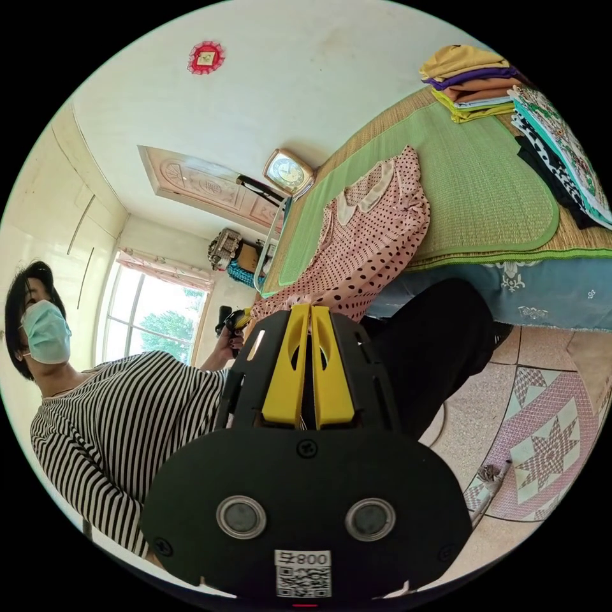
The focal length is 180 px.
Measure point (246, 276) to point (152, 315), straight line. [meters] Answer in JSON.
Answer: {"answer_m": 1.99}
Which is nearest the camera out of point (261, 204) and point (246, 276)? Answer in JSON.
Answer: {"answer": "point (261, 204)"}
Can you estimate how far point (261, 204) is from point (248, 252)? [meters] Answer in JSON.
Answer: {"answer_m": 0.95}
Check: point (269, 176) nearer than 2.7m to camera? Answer in JSON.
Answer: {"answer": true}
